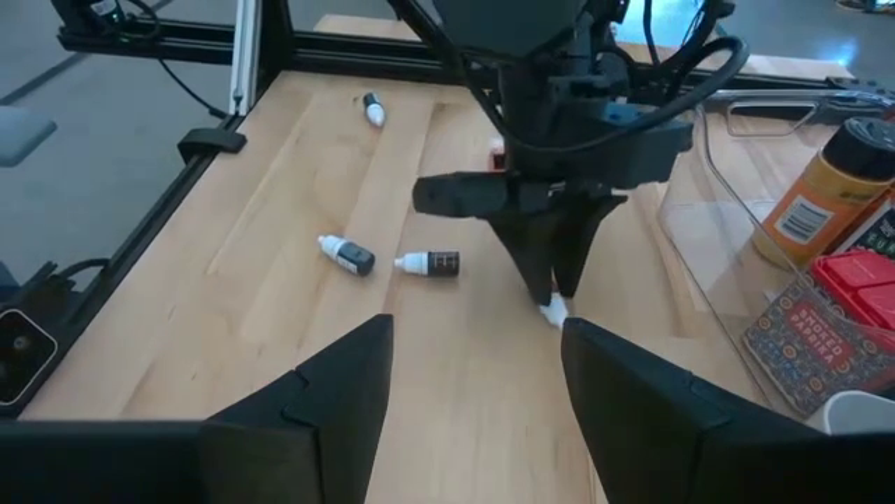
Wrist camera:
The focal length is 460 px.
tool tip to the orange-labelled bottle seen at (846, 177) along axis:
0.212 meters
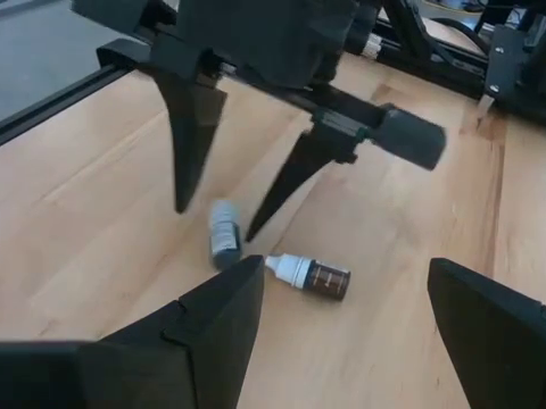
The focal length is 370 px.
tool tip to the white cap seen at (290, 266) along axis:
0.088 meters
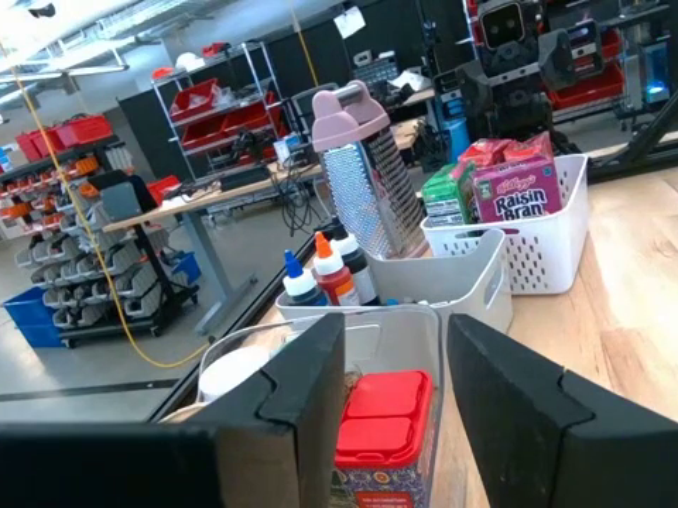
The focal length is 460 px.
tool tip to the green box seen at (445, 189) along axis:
0.353 meters
